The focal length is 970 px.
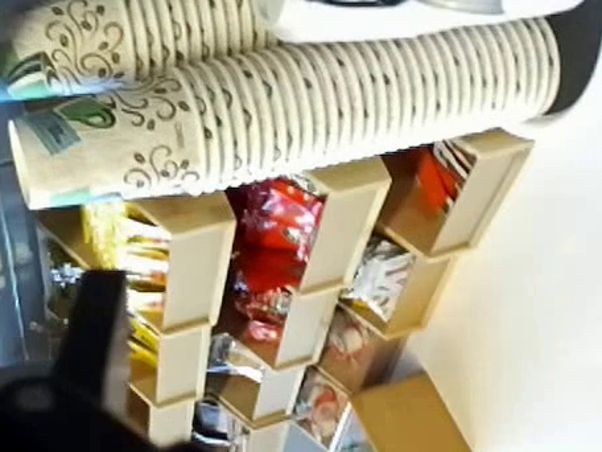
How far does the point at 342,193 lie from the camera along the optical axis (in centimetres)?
76.0

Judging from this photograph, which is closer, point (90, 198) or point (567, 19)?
point (90, 198)

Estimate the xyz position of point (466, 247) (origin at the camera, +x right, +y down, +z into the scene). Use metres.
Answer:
(0.151, 0.020, 0.921)

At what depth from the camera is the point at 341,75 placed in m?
0.65

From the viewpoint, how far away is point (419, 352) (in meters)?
1.10

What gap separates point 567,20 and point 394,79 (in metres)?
0.13

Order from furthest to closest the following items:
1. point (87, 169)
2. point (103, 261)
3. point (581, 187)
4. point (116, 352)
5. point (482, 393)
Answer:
point (482, 393)
point (103, 261)
point (581, 187)
point (87, 169)
point (116, 352)

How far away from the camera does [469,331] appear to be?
97.7 centimetres

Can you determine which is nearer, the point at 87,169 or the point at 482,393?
the point at 87,169

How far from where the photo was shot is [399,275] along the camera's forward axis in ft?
3.13

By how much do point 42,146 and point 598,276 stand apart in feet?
1.43

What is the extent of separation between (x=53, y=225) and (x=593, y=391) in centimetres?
50.4

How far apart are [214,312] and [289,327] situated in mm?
79

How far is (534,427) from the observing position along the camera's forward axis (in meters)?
0.91

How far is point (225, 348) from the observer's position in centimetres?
98.1

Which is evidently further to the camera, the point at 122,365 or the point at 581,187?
the point at 581,187

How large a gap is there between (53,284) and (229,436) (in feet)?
0.86

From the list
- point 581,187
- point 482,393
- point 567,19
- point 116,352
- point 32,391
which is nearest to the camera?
point 32,391

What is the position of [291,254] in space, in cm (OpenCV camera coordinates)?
(-1.0, 2.4, 83.7)

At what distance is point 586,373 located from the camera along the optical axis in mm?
818

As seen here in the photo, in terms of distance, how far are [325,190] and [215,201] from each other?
3.58 inches

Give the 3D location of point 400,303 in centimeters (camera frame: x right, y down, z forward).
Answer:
(9.8, 7.8, 99.6)

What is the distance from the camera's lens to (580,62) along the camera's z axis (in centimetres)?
68.8
